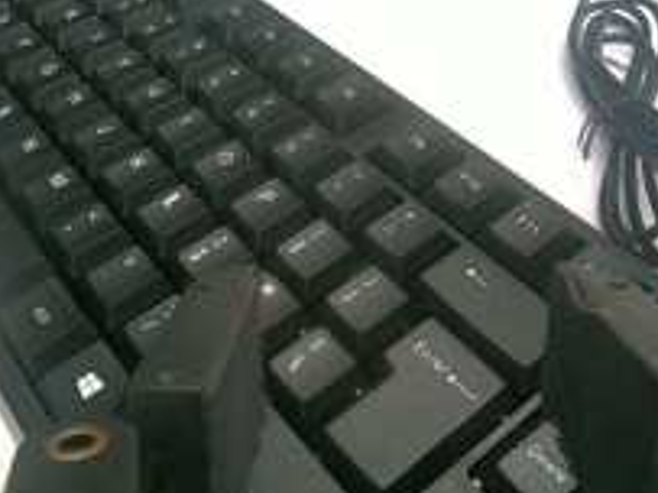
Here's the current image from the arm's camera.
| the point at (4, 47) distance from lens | 228 millimetres. |
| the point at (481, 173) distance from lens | 174 millimetres. |
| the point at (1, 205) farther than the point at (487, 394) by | 48 millimetres. |
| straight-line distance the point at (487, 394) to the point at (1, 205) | 131 millimetres. |
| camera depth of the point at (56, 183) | 185 millimetres. |
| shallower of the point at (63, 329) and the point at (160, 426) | The point at (160, 426). |
